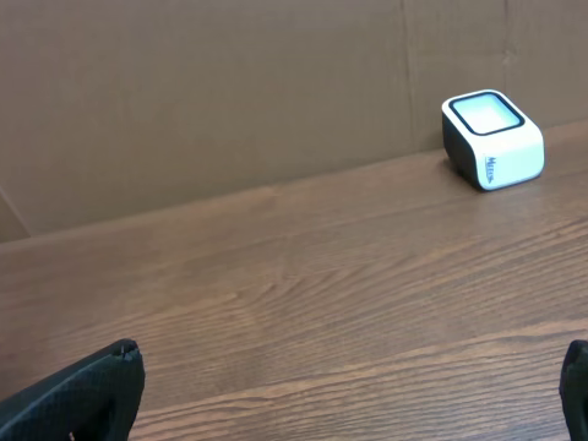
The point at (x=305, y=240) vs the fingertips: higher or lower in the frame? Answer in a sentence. In the frame, the point at (x=305, y=240) appears higher than the fingertips.
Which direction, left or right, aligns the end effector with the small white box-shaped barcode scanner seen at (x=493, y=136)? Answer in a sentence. That's right.
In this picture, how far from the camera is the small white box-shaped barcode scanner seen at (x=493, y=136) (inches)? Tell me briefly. Approximately 18.6 inches.
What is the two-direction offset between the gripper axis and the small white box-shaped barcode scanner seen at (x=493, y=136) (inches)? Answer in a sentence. You'd move 6.8 inches right and 1.7 inches down.
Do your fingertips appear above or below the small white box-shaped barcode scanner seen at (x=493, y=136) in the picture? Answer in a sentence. In the picture, the fingertips are below the small white box-shaped barcode scanner seen at (x=493, y=136).
